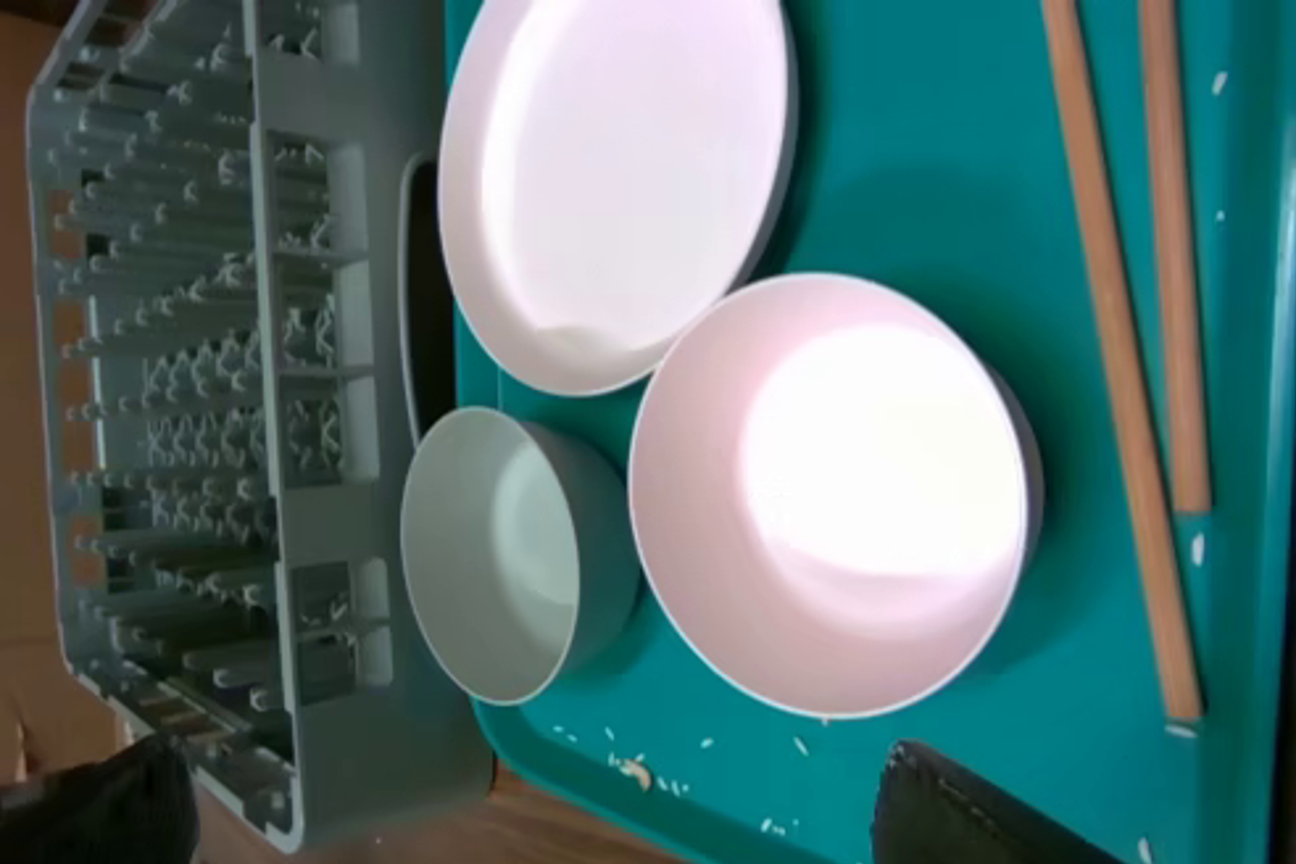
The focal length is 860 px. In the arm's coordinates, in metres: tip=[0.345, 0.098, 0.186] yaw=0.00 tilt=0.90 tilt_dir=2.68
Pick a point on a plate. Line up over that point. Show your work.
Plate: at (617, 175)
Where the gripper would land: (1080, 570)
Error right in the picture ≈ -0.165 m
Error up in the picture ≈ 0.132 m
Picture right, in the arm's axes = (cos(yaw), sin(yaw)) = (cos(0.00), sin(0.00)) = (1.000, 0.000)
Picture up, in the arm's axes = (-sin(yaw), cos(yaw)) = (0.000, 1.000)
Move = error right · picture right + error up · picture up = -0.165 · (1.000, 0.000) + 0.132 · (0.000, 1.000) = (-0.165, 0.132) m
Target = tip + move = (0.345, 0.098) + (-0.165, 0.132) = (0.180, 0.230) m
Length of the move = √((-0.165)² + 0.132²) = 0.211 m
Already lined up (within 0.02 m)? 0.211 ≥ 0.02, so no
